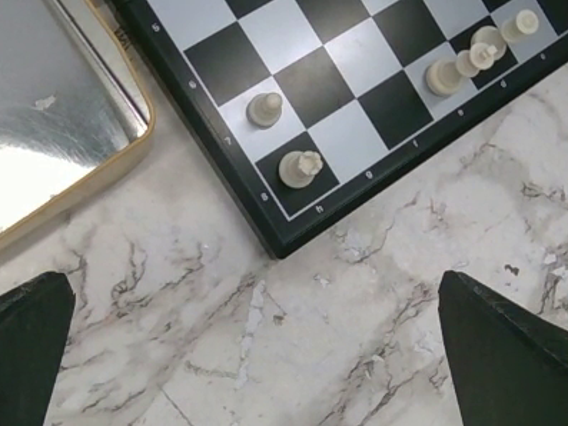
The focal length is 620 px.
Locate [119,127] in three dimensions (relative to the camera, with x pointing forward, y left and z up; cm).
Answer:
(29.6, 7.9, 4.1)

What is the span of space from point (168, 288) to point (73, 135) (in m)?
0.09

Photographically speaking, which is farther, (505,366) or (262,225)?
(262,225)

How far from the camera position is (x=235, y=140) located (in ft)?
0.97

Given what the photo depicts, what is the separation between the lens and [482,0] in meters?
0.34

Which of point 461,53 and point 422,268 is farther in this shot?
point 422,268

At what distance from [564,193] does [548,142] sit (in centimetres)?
3.2

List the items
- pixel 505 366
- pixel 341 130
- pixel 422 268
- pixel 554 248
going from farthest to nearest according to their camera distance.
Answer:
pixel 554 248 → pixel 422 268 → pixel 341 130 → pixel 505 366

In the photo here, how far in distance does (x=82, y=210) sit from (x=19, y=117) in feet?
0.17

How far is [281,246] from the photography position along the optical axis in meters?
0.30

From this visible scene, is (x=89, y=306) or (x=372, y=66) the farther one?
(x=372, y=66)

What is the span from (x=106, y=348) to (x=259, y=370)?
75 mm

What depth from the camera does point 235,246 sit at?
1.019 feet

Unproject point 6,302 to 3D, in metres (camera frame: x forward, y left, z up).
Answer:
(0.119, 0.054, -0.017)

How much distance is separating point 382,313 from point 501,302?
21.2 centimetres

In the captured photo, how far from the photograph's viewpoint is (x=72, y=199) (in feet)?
0.88

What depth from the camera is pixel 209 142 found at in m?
0.30

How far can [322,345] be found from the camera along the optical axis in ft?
1.04

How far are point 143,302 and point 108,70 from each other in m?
0.11

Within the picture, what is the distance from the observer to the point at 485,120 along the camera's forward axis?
1.152 ft

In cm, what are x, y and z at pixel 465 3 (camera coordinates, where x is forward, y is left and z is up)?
(33.4, -9.8, 11.4)

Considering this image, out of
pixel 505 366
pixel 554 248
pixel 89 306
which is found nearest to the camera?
pixel 505 366

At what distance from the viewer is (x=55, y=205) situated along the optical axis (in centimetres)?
25.1
